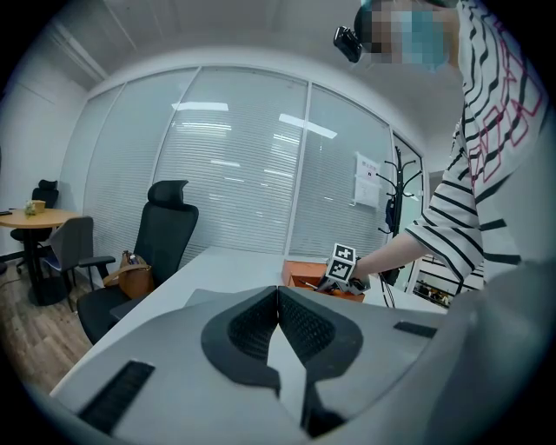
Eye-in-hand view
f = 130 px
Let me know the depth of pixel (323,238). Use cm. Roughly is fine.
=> 102 cm
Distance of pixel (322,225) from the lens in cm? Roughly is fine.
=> 102 cm
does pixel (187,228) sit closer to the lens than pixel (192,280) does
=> no
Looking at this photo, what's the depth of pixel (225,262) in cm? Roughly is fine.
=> 62 cm
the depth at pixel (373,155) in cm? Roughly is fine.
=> 109 cm
